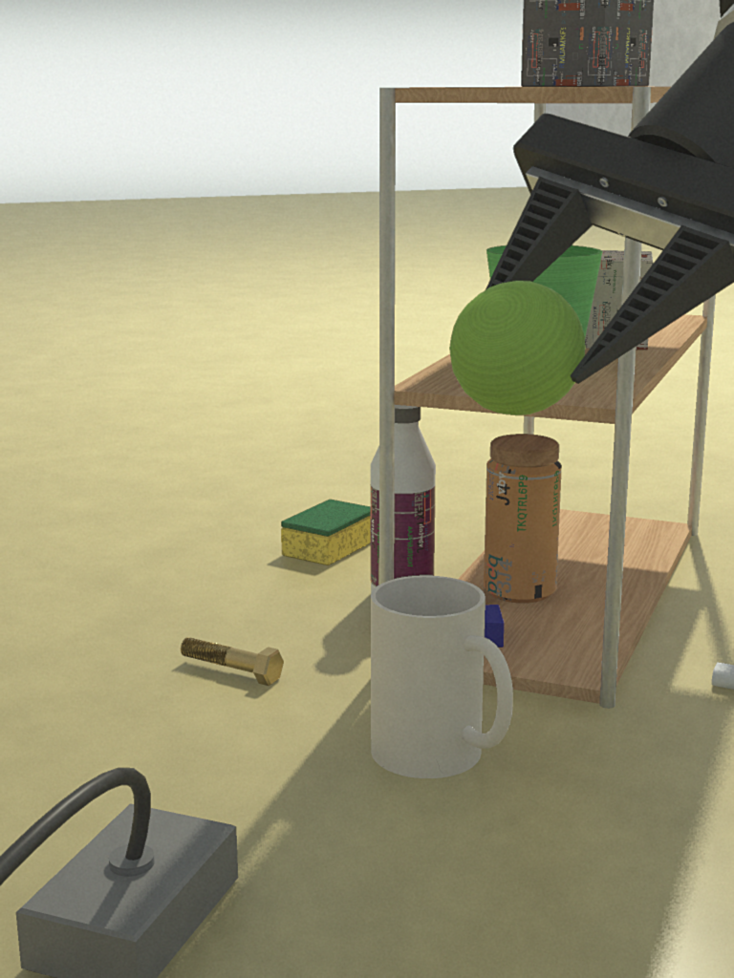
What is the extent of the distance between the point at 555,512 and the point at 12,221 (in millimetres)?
3744

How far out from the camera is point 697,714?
955 millimetres

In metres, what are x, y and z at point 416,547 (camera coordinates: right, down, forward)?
(0.043, 0.051, 1.138)

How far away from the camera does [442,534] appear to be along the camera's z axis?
1341 mm

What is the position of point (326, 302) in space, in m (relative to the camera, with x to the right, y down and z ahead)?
(-0.086, -0.395, 2.782)

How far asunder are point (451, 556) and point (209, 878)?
1.974 ft

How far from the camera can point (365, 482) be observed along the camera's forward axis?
151.6 cm

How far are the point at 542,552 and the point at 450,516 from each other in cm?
28.7

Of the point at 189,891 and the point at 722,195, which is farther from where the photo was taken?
the point at 189,891

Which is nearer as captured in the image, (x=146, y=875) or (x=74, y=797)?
(x=74, y=797)

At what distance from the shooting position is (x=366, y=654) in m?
1.058

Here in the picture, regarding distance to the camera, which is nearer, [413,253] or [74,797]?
[74,797]

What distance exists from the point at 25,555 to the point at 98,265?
2211mm

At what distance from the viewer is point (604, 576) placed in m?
1.196

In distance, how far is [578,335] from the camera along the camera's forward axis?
0.575 m

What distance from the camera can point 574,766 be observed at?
0.883 metres

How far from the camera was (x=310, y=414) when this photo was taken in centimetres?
182.9
